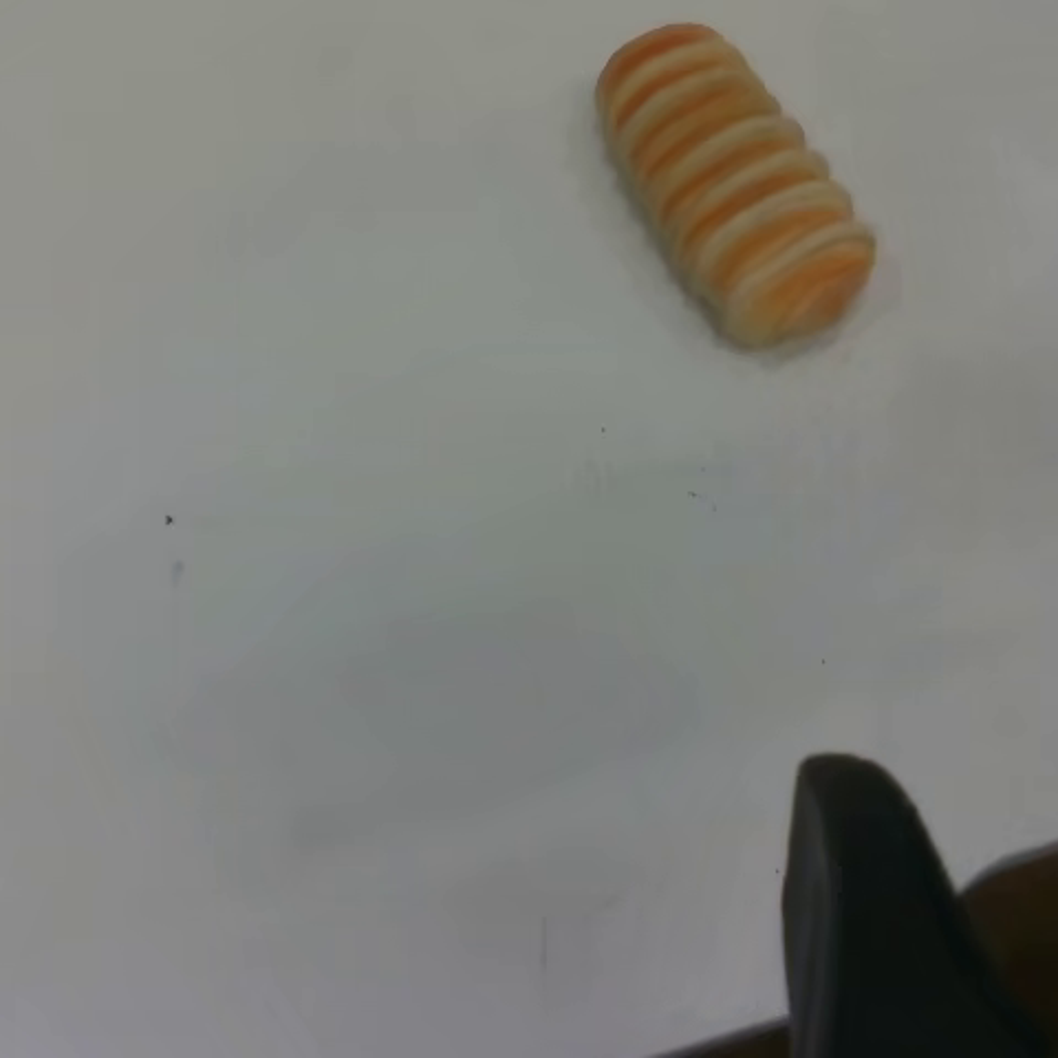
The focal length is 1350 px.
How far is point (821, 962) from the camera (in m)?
0.090
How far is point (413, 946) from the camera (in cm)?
41.9
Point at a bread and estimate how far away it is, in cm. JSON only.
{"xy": [737, 184], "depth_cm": 48.5}
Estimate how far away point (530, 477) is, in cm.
49.0
